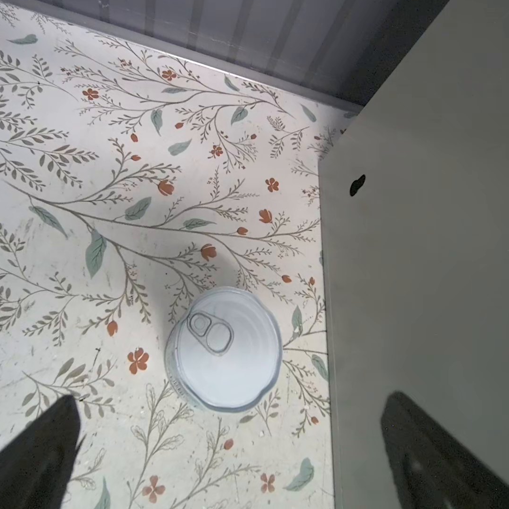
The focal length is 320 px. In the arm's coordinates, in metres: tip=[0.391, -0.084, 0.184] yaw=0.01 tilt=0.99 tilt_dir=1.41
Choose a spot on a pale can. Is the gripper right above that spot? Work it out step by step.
Pale can: at (226, 348)
Spot straight below the gripper: (169, 415)
Gap right in the image ≈ 0.028 m
Gap up in the image ≈ 0.036 m
Image right, in the arm's axes = (cos(yaw), sin(yaw)) = (cos(0.01), sin(0.01)) = (1.000, 0.010)
Image up, in the arm's axes = (-sin(yaw), cos(yaw)) = (-0.010, 1.000)
Move = gap right * image right + gap up * image up = 0.028 * (1.000, 0.010) + 0.036 * (-0.010, 1.000) = (0.028, 0.036) m
Goal = tip + move = (0.391, -0.084) + (0.028, 0.036) = (0.419, -0.048) m
Length of the move = sqrt(0.028^2 + 0.036^2) = 0.046 m
Lined up (within 0.02 m)? 0.046 >= 0.02, so no
